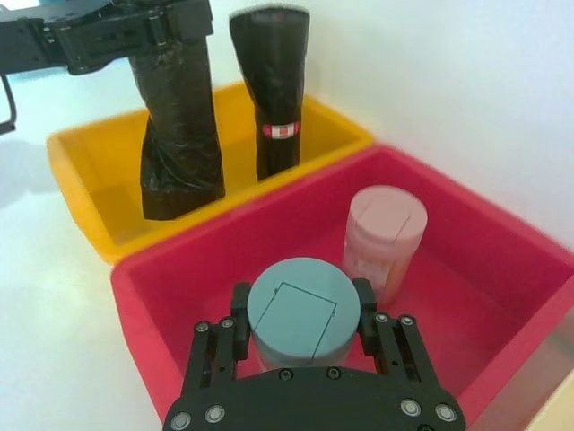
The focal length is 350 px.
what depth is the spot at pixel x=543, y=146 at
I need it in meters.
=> 0.216
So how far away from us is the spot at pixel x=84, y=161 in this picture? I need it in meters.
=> 0.328
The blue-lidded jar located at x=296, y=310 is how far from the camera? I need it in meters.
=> 0.146
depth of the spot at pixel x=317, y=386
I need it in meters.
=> 0.100
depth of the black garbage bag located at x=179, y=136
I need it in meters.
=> 0.238
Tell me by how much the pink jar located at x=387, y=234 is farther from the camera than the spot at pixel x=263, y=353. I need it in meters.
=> 0.065
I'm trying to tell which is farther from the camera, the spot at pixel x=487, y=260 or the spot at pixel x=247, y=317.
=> spot at pixel x=487, y=260
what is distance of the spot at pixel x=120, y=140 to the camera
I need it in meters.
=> 0.343
